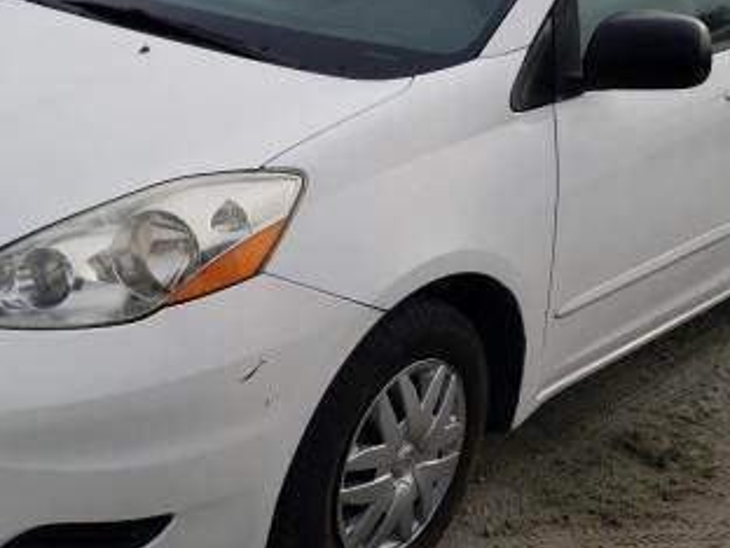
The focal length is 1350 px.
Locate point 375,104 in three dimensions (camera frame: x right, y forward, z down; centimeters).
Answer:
(2, 284, -36)

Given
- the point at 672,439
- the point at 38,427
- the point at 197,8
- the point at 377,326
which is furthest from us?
the point at 672,439

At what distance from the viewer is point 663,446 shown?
162 inches

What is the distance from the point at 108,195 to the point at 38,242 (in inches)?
6.4

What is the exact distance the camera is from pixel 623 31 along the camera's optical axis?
318 cm

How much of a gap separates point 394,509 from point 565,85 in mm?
1072

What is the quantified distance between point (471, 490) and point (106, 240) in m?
1.57

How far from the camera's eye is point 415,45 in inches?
123

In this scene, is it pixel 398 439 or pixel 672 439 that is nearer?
pixel 398 439

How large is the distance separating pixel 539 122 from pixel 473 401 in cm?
67

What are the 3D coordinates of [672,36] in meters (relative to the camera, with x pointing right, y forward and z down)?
(0.71, 3.15, -0.55)

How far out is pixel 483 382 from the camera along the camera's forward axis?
10.5 feet

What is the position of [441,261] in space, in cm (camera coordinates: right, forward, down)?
(16, 285, -3)

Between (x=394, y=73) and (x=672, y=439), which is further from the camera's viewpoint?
(x=672, y=439)

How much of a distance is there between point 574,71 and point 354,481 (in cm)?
112

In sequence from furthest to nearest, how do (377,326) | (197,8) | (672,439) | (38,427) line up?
1. (672,439)
2. (197,8)
3. (377,326)
4. (38,427)

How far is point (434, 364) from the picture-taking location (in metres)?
2.99

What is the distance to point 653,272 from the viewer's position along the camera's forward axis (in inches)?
148

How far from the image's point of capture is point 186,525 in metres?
2.57

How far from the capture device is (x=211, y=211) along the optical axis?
256 cm

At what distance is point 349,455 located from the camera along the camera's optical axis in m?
2.84

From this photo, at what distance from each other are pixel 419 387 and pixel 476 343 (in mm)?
200
